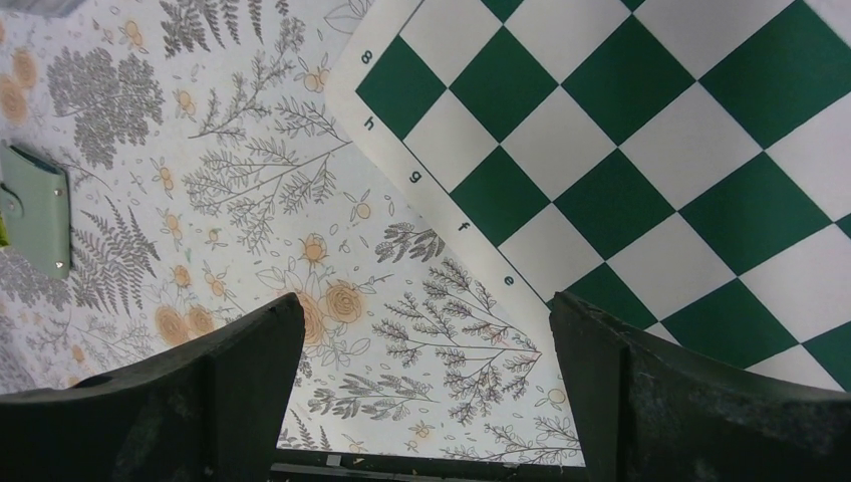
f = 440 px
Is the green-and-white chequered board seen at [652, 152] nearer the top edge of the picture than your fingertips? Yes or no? Yes.
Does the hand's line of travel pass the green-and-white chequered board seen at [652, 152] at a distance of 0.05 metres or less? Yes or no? No.
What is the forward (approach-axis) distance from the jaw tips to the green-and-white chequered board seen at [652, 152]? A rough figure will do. 7 centimetres.
